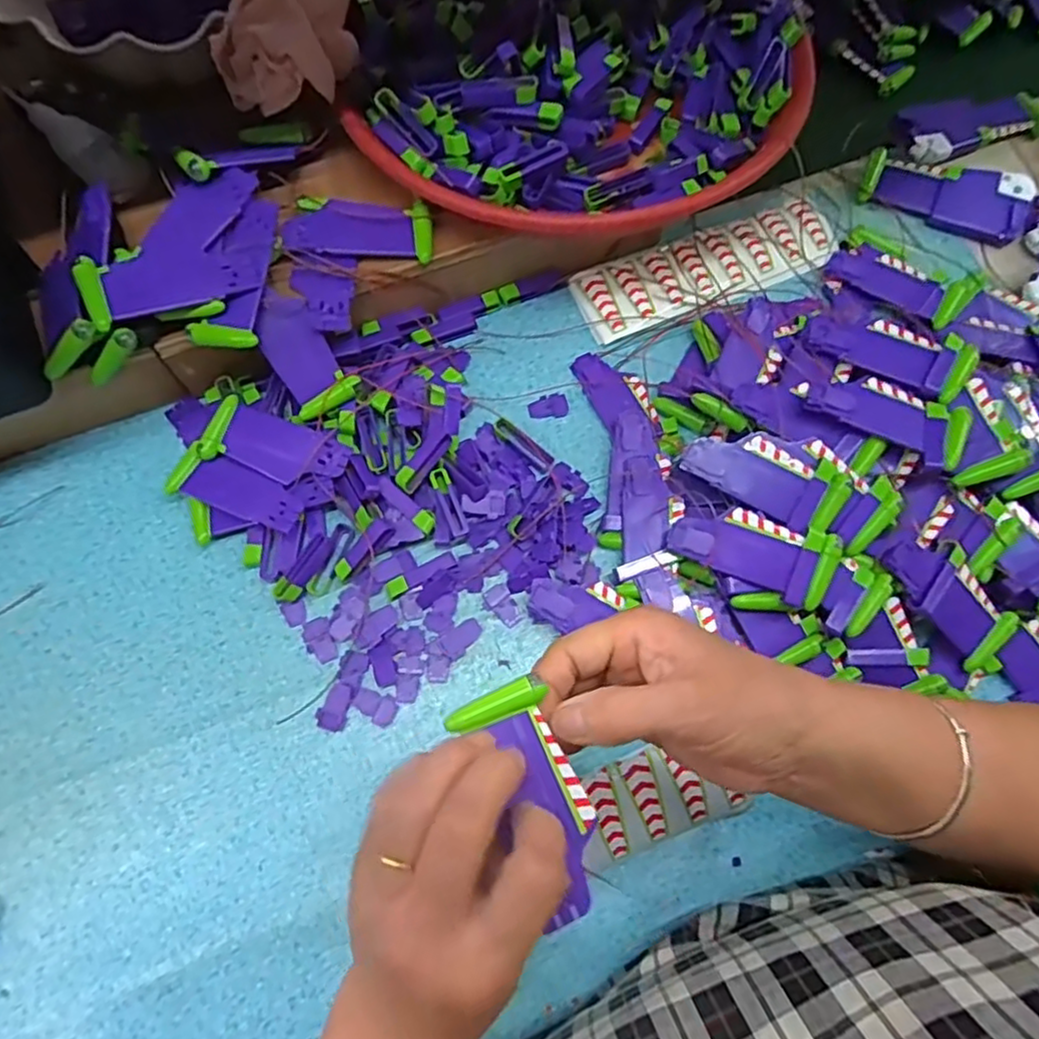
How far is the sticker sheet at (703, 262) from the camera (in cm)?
47.7
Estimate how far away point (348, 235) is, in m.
0.400
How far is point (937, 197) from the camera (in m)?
0.490
